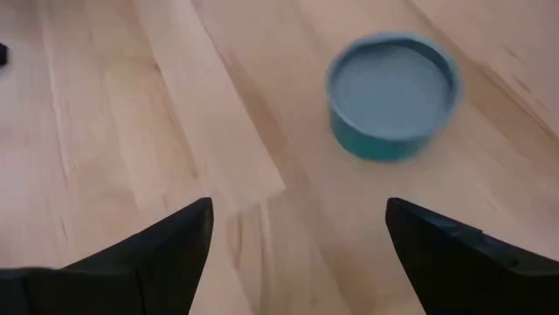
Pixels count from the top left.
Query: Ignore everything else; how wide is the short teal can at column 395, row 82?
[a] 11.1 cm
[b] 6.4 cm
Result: b
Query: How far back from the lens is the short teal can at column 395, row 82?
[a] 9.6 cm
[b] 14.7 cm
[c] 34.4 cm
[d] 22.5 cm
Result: b
